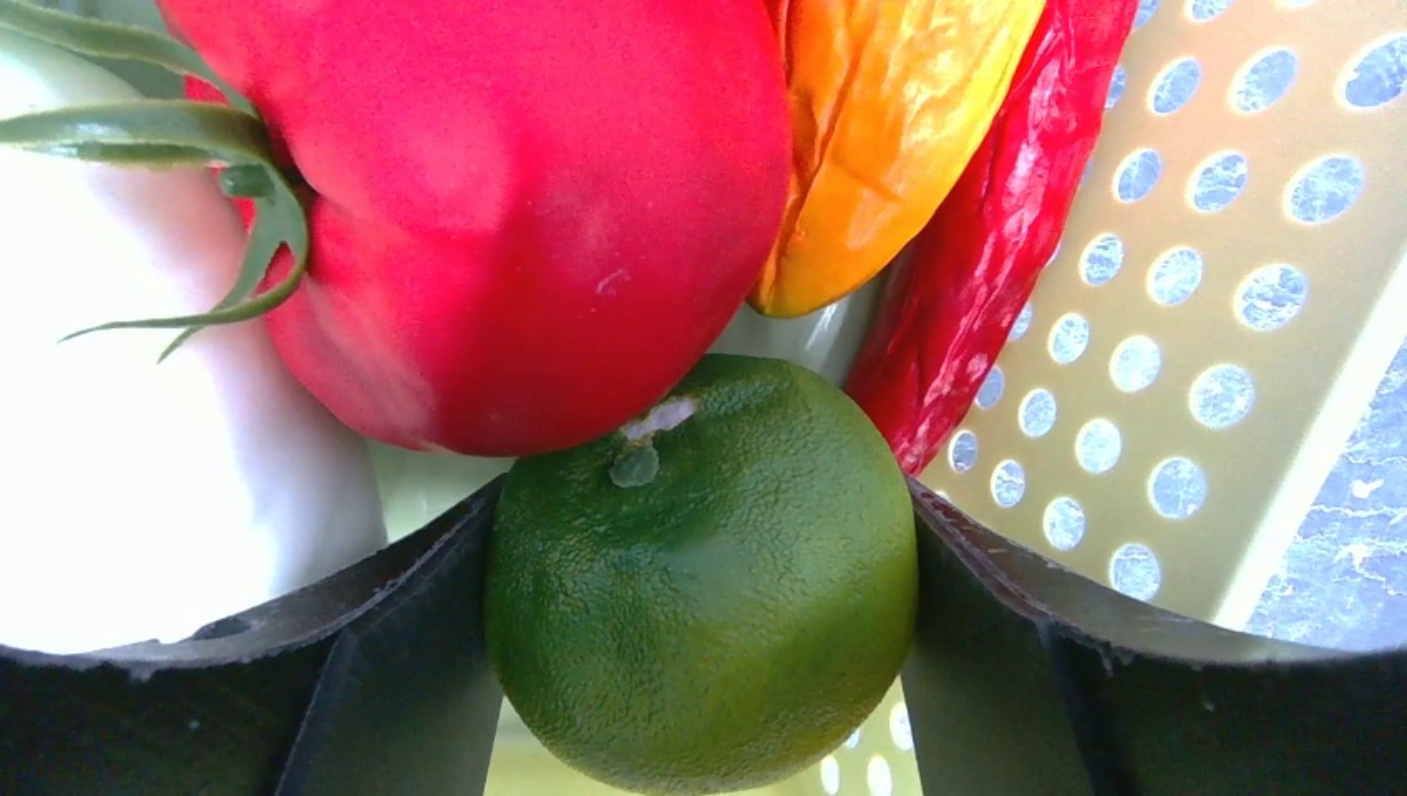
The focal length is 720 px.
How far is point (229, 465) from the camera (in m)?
0.09
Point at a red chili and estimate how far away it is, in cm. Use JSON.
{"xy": [964, 274], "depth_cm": 13.2}
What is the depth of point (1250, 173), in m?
0.10
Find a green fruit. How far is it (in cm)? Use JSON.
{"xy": [701, 597], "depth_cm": 9.0}
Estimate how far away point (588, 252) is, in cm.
6.5
